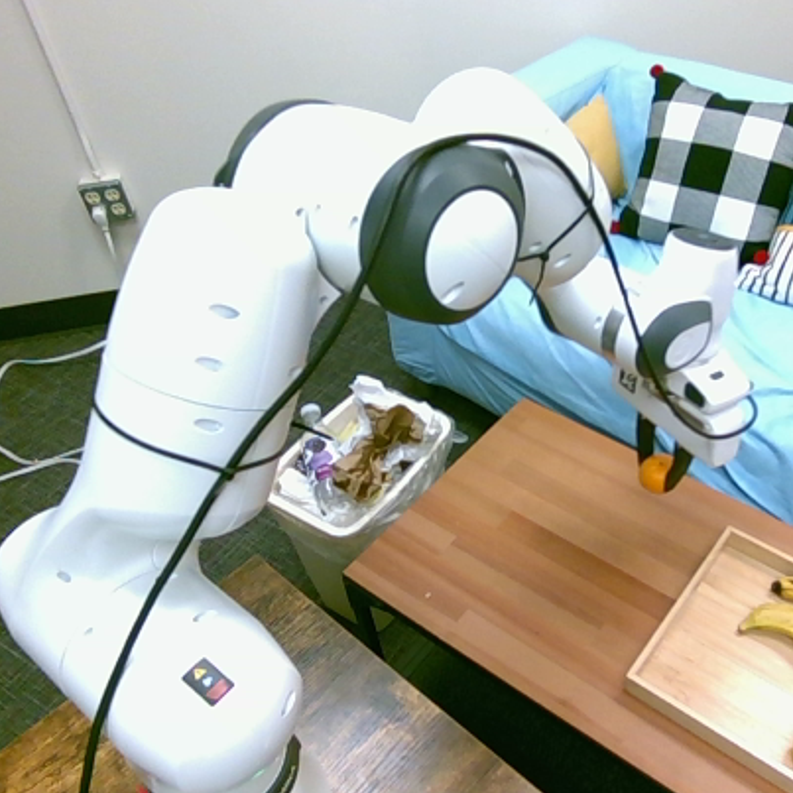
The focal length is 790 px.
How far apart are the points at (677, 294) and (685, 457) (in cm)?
26.4
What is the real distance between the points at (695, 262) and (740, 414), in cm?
19.4
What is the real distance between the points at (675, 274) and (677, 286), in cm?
1.5
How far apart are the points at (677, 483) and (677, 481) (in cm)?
0.6
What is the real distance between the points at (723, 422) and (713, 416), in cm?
1.4
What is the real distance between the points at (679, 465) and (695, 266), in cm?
28.5
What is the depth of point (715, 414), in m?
0.896
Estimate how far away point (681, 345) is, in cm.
80.1
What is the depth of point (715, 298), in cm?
83.5
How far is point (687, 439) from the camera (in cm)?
96.0
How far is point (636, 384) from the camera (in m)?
1.008
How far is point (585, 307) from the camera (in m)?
0.830
